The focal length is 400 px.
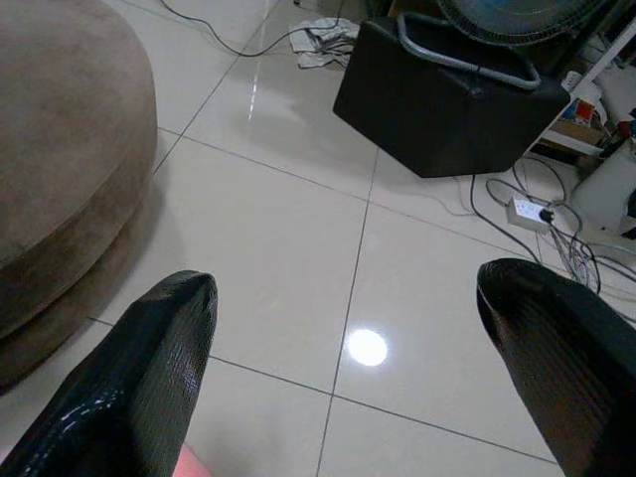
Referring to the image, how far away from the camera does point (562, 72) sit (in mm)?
1302

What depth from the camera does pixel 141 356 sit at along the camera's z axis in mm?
64

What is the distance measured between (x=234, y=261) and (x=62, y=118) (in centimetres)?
47.1

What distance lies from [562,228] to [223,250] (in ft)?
3.53

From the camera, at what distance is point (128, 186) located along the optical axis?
0.66m

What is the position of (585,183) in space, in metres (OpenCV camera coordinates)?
(0.902, -0.177, 1.349)

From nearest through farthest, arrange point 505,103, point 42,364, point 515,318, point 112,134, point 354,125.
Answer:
point 515,318, point 112,134, point 42,364, point 505,103, point 354,125

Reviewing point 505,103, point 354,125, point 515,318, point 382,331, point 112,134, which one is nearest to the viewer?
point 515,318

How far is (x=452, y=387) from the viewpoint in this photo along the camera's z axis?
34.59 inches

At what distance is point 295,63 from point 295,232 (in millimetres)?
771

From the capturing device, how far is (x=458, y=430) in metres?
0.83

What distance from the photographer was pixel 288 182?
110.9 centimetres

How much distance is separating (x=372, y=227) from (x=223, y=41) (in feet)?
2.95

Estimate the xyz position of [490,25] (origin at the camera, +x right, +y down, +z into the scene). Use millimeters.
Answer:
(433, -525, 1001)

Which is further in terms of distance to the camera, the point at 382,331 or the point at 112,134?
the point at 382,331

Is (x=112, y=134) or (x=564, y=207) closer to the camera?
(x=112, y=134)

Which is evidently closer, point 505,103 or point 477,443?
point 477,443

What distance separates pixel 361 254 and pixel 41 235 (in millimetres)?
696

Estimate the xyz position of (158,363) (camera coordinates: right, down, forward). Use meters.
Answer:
(-0.026, 0.021, 0.068)

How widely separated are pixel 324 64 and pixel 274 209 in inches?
29.29

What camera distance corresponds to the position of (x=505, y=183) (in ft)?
4.47

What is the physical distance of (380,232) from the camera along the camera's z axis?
1086mm

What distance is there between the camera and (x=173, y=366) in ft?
0.24
